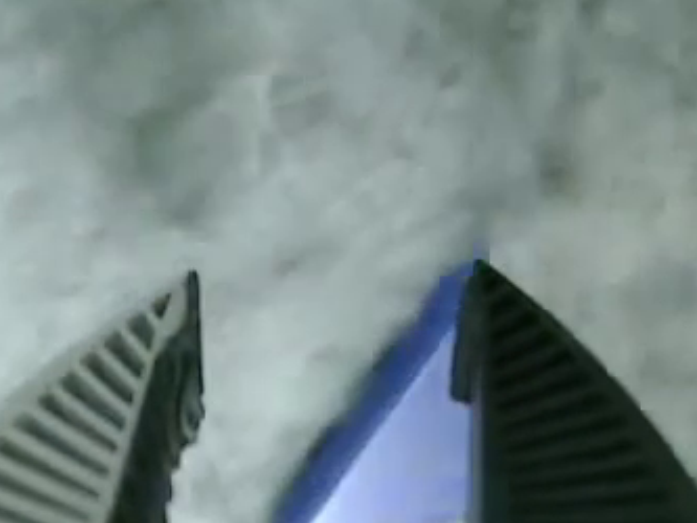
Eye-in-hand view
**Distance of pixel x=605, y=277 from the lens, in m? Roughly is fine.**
0.16

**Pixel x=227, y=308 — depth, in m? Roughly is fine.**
0.15

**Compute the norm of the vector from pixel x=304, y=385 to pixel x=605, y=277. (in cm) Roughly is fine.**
5

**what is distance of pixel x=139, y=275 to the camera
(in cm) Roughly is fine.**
15

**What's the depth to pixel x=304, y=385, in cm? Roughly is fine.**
16

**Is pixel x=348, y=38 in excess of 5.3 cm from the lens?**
Yes.

